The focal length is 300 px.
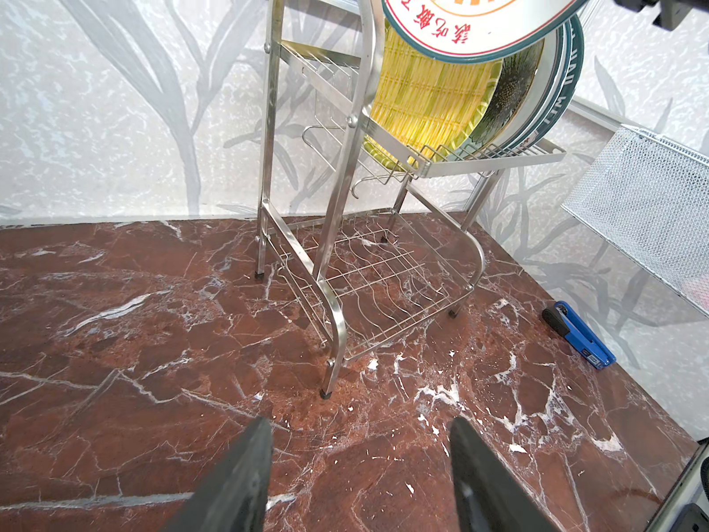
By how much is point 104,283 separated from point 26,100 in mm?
249

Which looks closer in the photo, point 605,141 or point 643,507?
point 643,507

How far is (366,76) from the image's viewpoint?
0.220m

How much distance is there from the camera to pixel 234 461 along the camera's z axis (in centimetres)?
7.5

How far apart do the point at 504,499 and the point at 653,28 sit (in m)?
0.920

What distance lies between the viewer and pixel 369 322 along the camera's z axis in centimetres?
53.2

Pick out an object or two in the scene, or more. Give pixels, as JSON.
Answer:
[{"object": "dish rack", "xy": [341, 151]}]

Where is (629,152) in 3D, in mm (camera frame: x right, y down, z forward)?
(582, -224, 606)

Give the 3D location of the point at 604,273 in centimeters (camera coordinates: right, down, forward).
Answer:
(60.3, 1.6, 69.7)

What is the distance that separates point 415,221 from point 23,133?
749mm

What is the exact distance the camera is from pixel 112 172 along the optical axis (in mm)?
518

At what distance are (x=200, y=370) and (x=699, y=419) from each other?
3.048ft

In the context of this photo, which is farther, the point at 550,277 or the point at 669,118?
the point at 550,277

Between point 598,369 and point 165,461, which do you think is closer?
point 165,461

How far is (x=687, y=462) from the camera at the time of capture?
0.508m

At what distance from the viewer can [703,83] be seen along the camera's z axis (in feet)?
1.741

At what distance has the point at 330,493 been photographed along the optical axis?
34.3 centimetres

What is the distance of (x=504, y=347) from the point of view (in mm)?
582
